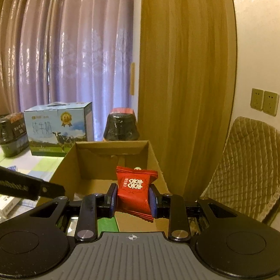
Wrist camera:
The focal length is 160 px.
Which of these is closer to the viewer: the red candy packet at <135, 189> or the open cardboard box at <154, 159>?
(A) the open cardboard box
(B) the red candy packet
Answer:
B
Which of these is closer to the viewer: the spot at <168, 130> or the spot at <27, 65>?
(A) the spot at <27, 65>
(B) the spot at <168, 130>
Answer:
B
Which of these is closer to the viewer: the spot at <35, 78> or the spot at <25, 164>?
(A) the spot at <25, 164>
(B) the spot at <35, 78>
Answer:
A
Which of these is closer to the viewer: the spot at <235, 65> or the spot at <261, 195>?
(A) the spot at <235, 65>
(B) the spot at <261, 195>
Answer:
B
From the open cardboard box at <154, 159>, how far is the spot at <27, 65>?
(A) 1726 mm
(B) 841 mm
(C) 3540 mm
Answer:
A
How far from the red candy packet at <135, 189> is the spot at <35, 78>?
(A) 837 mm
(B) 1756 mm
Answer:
B
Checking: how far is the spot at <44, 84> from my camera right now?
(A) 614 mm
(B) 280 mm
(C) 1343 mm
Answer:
C
